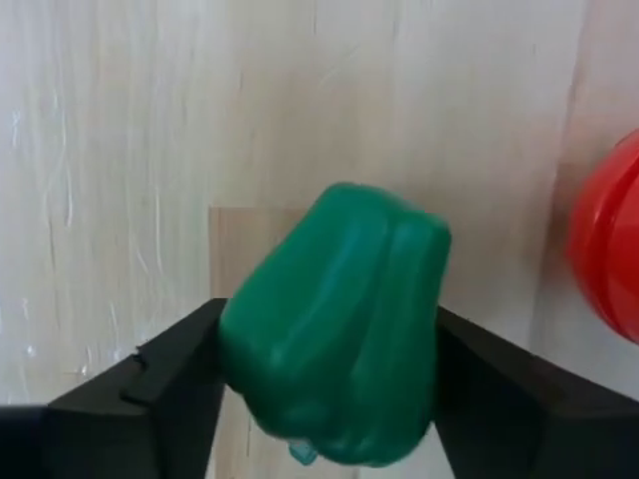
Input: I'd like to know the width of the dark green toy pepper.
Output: Roughly 4.2 cm
